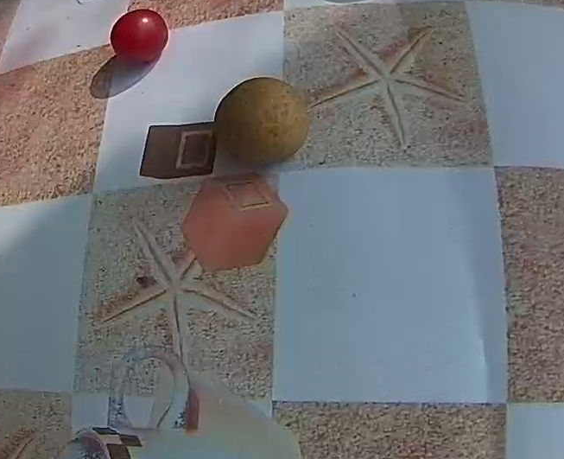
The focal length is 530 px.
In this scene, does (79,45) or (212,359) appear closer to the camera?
(212,359)

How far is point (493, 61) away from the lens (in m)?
0.154

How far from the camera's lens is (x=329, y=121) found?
15.8cm

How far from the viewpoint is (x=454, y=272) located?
0.136 meters

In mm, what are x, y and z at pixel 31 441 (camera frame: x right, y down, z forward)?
(-80, 64, 145)

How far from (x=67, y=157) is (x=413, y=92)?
11.7cm

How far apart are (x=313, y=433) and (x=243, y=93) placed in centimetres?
9.2

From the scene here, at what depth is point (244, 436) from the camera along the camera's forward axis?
133 millimetres

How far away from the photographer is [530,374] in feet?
0.403

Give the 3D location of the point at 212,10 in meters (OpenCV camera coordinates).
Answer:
(-0.025, -0.082, 0.184)

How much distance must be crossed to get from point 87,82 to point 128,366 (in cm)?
10.8

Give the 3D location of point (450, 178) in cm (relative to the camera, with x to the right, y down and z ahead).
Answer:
(4.7, -1.6, 14.5)

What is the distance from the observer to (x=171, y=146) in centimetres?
16.7

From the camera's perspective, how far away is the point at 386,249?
0.142m

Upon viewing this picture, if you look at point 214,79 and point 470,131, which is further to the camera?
point 214,79

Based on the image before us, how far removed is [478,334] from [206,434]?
0.077 metres

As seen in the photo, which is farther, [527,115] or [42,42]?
[42,42]

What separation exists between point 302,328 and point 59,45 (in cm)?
15.4

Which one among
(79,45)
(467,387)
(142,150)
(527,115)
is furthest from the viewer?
(79,45)

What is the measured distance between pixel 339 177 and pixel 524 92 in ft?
0.212

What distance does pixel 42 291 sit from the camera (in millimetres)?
161

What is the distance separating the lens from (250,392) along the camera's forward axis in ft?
0.448

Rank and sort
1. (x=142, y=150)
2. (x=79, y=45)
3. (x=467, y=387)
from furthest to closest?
(x=79, y=45), (x=142, y=150), (x=467, y=387)
